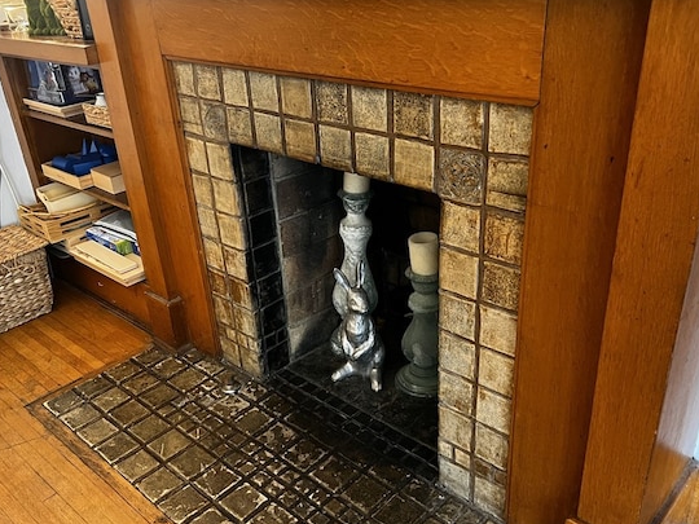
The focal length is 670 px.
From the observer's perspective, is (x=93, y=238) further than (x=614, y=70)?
Yes

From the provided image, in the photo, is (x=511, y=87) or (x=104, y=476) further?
(x=104, y=476)

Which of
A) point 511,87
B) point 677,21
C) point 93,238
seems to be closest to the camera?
point 677,21

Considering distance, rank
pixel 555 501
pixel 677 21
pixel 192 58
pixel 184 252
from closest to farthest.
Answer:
pixel 677 21 < pixel 555 501 < pixel 192 58 < pixel 184 252

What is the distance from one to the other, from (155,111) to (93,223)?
0.79 metres

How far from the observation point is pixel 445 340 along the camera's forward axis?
1418mm

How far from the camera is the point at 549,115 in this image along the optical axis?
41.9 inches

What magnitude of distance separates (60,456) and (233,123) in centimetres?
99

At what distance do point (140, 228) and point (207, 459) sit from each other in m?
0.77

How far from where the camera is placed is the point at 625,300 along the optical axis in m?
1.03

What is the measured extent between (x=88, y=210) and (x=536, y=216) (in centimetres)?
182

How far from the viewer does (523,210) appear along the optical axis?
1173 mm

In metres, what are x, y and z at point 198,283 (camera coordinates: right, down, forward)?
(-0.46, 0.07, 2.04)

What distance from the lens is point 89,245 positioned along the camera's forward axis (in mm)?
2364

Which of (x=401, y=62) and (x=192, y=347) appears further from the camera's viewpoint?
(x=192, y=347)

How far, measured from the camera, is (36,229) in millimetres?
2406

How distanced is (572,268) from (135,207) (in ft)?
4.58

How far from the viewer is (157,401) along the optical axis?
1946mm

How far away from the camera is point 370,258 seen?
218 centimetres

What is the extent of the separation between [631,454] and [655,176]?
1.60 feet

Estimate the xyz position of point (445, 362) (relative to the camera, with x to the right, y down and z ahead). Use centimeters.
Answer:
(21, 22, 144)

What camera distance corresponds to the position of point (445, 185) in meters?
1.27

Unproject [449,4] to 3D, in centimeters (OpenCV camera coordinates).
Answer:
(17, -43, 111)
